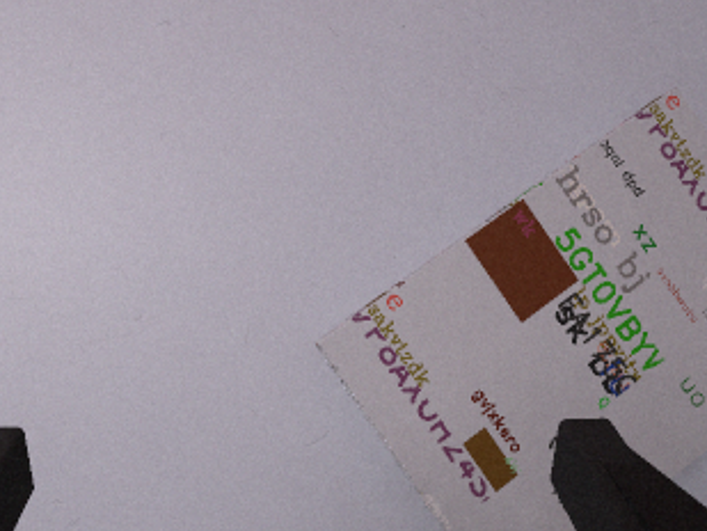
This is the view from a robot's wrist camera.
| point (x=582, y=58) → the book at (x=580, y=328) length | 153 millimeters |
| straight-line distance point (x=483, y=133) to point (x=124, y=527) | 277 millimeters |
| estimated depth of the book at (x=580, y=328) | 390 millimeters |
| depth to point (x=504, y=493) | 374 millimeters |
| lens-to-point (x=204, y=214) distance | 373 millimeters |
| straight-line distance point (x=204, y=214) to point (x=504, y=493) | 208 millimeters |
